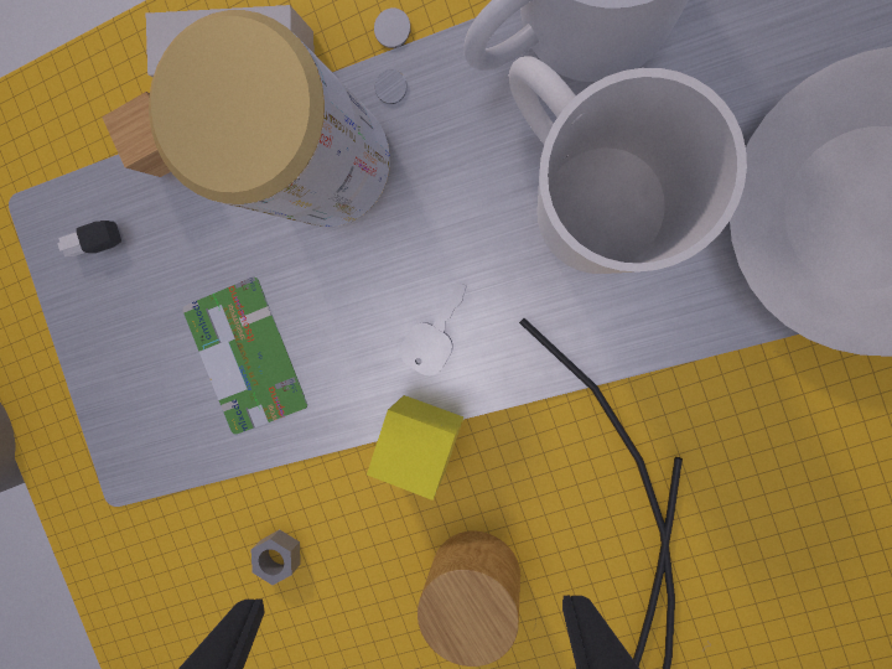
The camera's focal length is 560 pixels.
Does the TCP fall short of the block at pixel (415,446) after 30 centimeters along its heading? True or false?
False

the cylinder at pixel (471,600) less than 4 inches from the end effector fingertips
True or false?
False

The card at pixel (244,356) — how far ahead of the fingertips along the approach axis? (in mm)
220 millimeters ahead.

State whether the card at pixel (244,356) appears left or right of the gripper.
Left for the card at pixel (244,356).

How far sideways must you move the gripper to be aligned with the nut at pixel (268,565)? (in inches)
Looks like 4.1 inches left.

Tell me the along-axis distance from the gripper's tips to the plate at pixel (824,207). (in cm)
19.2 centimeters forward.

